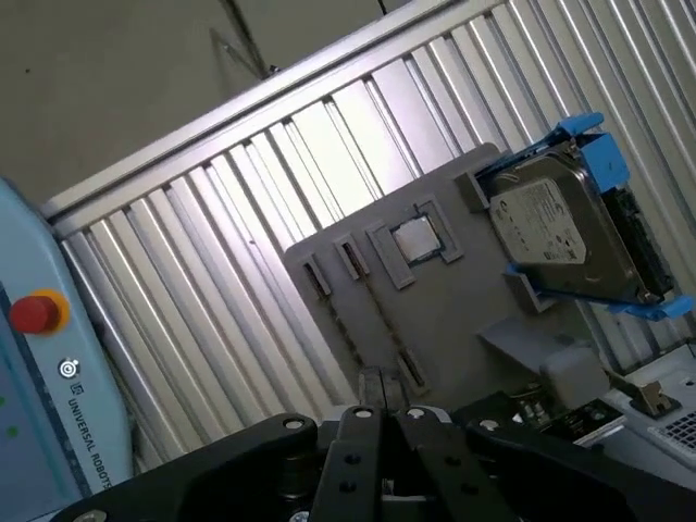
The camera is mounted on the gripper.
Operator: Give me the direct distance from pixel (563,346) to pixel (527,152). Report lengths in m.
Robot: ~0.121m
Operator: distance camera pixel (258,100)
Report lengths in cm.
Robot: ~36.6cm
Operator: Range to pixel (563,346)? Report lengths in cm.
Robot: ~26.2cm
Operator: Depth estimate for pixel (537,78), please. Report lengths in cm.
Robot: ~37.3cm
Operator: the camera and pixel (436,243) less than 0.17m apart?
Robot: no
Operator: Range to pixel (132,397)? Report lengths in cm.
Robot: ~38.2cm
